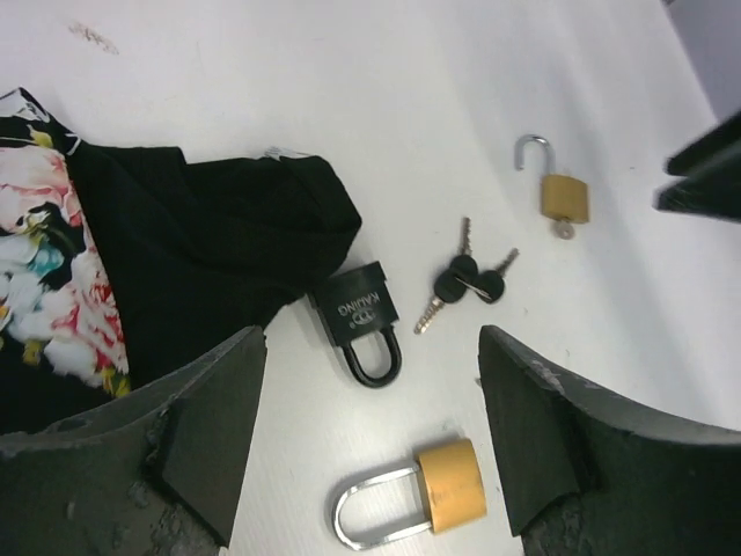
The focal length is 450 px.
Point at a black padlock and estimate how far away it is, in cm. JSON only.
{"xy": [353, 304], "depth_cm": 31.7}
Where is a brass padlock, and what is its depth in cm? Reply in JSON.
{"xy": [564, 194], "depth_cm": 42.4}
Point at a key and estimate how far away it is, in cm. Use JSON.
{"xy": [490, 289], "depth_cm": 38.4}
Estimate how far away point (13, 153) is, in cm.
23.4
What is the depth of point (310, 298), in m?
0.326
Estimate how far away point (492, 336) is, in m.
0.131
